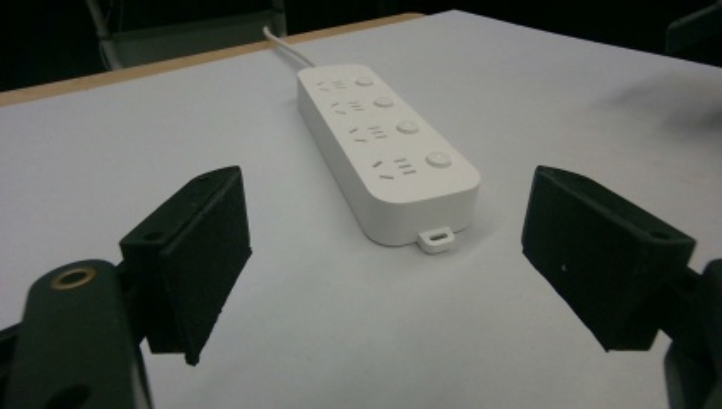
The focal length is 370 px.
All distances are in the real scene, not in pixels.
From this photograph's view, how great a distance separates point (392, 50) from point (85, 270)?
483 mm

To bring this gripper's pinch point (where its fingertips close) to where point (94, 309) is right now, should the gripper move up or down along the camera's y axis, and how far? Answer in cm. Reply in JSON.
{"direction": "down", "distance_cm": 2.1}

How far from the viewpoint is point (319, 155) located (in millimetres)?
281

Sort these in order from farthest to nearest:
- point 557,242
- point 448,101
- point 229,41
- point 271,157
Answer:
point 229,41 > point 448,101 > point 271,157 > point 557,242

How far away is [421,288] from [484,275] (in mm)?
36

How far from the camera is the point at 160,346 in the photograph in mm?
75

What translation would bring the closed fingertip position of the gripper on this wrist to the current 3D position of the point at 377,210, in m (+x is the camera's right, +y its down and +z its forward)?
(0.004, 0.008, 0.089)

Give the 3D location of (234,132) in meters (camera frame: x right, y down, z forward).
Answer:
(-0.106, -0.060, 0.307)

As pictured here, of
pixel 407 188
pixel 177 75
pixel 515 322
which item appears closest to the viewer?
pixel 515 322

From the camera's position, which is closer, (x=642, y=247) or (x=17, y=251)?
(x=642, y=247)

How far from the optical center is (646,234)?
7.1cm

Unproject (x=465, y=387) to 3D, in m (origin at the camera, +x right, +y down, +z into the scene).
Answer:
(0.042, 0.074, 0.148)

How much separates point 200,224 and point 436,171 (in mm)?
159

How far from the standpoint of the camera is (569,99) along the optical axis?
1.253 ft

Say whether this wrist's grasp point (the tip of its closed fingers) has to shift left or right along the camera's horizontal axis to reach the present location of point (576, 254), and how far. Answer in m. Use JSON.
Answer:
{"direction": "right", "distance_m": 0.046}

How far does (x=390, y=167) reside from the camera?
21.6 cm

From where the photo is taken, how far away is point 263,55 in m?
0.46

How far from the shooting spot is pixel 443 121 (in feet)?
1.09

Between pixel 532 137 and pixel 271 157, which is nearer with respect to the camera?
pixel 271 157

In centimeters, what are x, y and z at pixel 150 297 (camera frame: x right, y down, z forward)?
(-4.0, 1.8, 7.1)

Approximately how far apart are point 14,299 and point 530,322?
0.808 ft

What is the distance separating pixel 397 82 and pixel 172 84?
236 millimetres

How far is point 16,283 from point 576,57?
0.59 m

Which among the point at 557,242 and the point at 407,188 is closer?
the point at 557,242

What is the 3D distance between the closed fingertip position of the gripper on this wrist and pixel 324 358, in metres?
0.09

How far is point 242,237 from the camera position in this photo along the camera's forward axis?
101mm

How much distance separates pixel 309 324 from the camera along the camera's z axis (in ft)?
0.55
